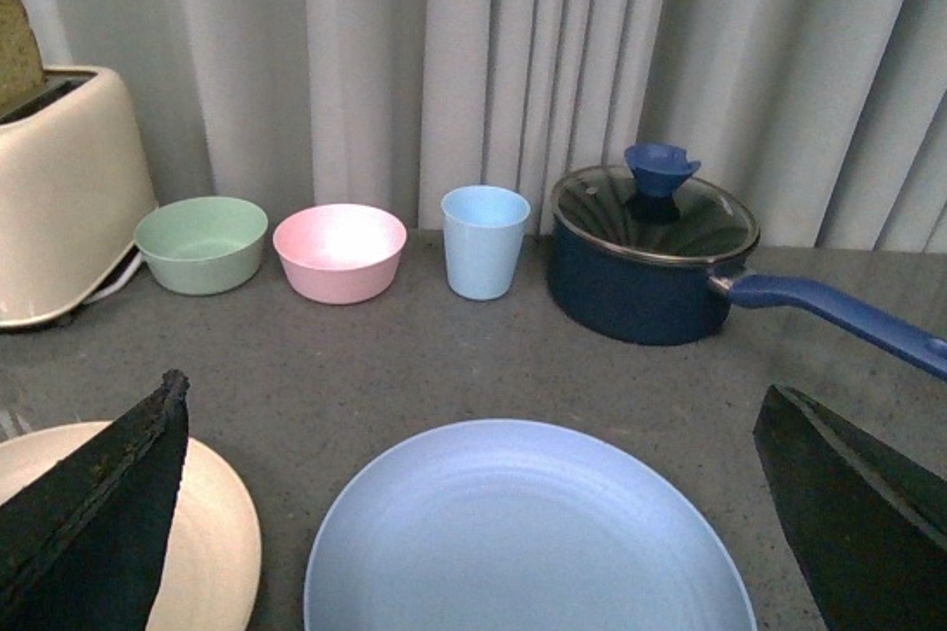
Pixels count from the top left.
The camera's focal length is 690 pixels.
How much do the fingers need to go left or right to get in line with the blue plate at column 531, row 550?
Something like 6.0 cm to the right.
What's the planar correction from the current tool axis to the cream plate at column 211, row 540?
Move 11.7 cm to the left and 25.4 cm down.
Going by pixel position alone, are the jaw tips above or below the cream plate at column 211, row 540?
The jaw tips appear above the cream plate at column 211, row 540 in the image.
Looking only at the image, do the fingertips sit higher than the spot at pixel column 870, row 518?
Yes.
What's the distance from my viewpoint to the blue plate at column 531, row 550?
Somewhere near 38.6 cm.
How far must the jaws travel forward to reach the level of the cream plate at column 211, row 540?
Looks like 16.8 cm.
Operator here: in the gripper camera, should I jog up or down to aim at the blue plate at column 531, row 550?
I'd say down.
